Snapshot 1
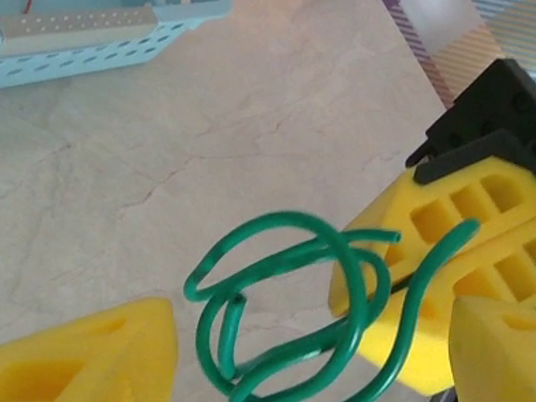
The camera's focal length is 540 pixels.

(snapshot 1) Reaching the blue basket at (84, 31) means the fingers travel 100 mm to the left, 4 mm up and 163 mm forward.
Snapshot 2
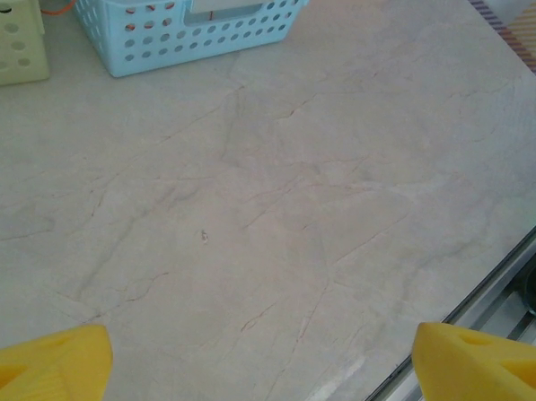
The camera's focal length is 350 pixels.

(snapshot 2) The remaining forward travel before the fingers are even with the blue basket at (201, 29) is 261 mm.
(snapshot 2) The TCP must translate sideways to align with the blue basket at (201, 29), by 48 mm to the left.
